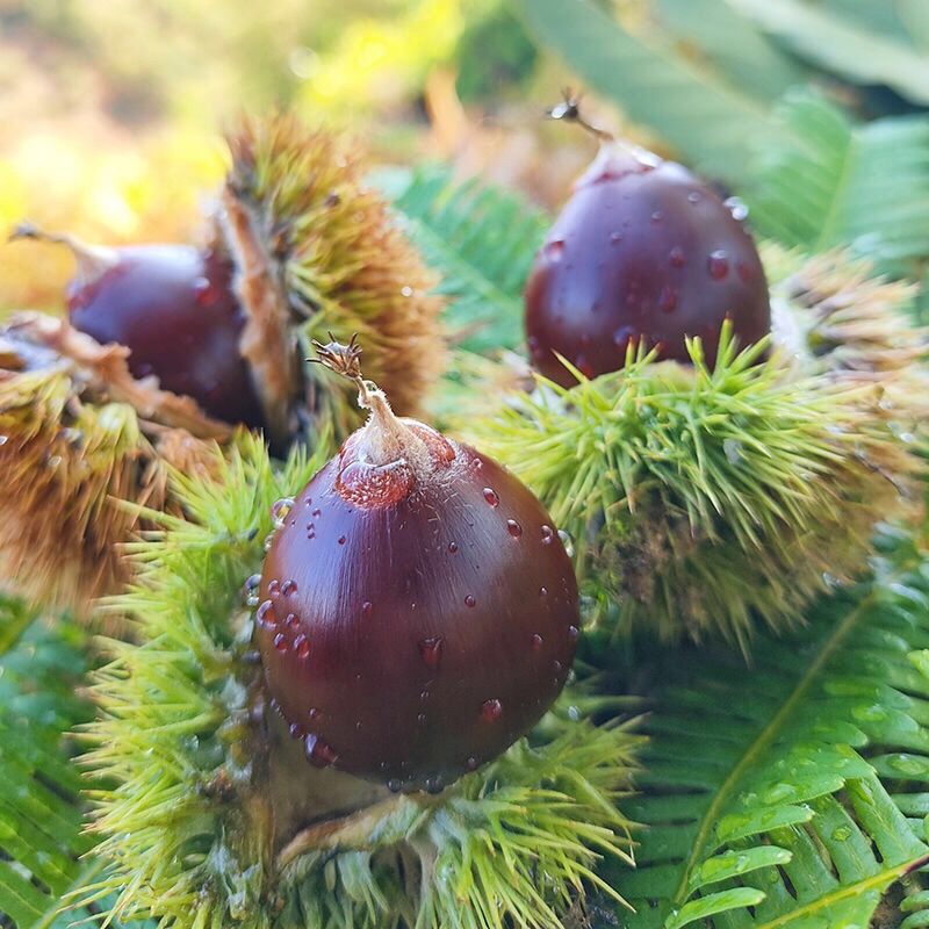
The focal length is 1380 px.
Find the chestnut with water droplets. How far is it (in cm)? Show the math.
Position in the image: (412, 604)
Opposite edges: (353, 343), (426, 789)
Apparent size = sqrt((426 - 353)^2 + (789 - 343)^2) = 452 px
Actual size ≈ 3.9 cm
Depth = focal length * actual size / apparent size = 1380 * 3.9 / 452 = 11.9 cm
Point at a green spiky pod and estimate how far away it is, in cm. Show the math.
Position in the image: (322, 273)
Opposite edges: (266, 120), (359, 424)
Apparent size = sqrt((359 - 266)^2 + (424 - 120)^2) = 318 px
Actual size ≈ 3.6 cm
Depth = focal length * actual size / apparent size = 1380 * 3.6 / 318 = 15.6 cm
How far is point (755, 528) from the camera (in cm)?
13.6
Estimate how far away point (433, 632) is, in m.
0.118
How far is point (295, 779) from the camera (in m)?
0.131
